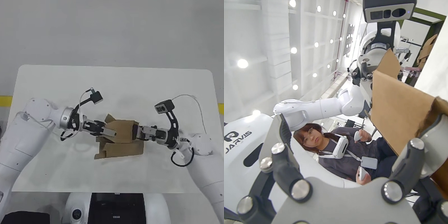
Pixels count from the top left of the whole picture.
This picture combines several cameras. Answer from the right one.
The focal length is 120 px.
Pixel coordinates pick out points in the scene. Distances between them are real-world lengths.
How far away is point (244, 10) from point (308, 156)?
4349 mm

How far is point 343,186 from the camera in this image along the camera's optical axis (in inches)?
15.10

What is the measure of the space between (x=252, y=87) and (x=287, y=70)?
124.2 cm

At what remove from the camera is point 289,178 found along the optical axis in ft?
0.22

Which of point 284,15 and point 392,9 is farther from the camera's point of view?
point 284,15

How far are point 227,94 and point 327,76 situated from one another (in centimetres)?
434.9

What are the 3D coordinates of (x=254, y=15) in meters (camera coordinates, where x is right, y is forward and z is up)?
(-2.212, 3.243, 2.596)

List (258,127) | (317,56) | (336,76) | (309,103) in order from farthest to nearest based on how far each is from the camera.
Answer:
(336,76)
(317,56)
(309,103)
(258,127)

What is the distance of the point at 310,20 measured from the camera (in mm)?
4504

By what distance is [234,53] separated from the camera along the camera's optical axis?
3273mm

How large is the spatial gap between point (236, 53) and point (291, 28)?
1951 mm

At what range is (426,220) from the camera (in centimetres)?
5.8

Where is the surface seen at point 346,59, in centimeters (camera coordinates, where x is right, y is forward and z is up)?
(54.4, 678.7, 300.5)

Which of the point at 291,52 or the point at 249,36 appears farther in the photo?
the point at 291,52

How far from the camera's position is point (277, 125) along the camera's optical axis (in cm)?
10.6

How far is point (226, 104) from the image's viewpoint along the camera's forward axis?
3.51 m

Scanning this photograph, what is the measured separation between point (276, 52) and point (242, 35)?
0.94 meters

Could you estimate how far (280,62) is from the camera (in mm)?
4257

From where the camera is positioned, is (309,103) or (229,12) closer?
(309,103)

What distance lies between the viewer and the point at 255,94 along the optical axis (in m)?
4.17

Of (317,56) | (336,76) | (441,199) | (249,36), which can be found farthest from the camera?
(336,76)

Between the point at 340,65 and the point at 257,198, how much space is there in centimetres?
743.0

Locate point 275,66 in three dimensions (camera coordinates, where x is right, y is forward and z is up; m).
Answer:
(-2.016, 4.145, 1.492)
